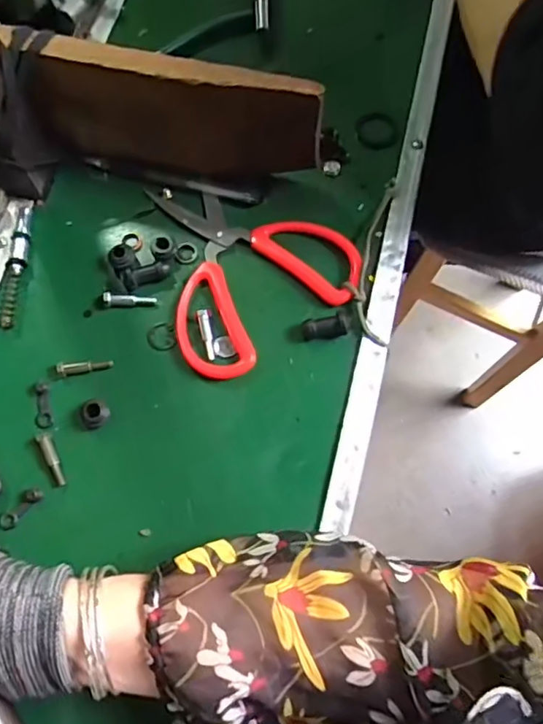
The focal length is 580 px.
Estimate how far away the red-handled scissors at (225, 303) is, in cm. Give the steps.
Opposite edges: (146, 190), (356, 294)
Actual size across the line of sight ≈ 16.3 cm
Size in the image = √((356 − 146)² + (294 − 190)²) = 234 px
Depth = focal length × actual size ÷ size in the image = 580 × 16.3 ÷ 234 = 40.4 cm
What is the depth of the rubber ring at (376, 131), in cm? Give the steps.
Opposite edges: (354, 129), (397, 129)
Actual size across the line of sight ≈ 3.3 cm
Size in the image = 397 − 354 = 43 px
Depth = focal length × actual size ÷ size in the image = 580 × 3.3 ÷ 43 = 44.5 cm
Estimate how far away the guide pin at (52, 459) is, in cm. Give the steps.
Opposite edges: (41, 433), (61, 487)
Actual size across the line of sight ≈ 3.6 cm
Size in the image = √((61 − 41)² + (487 − 433)²) = 58 px
Depth = focal length × actual size ÷ size in the image = 580 × 3.6 ÷ 58 = 36.0 cm
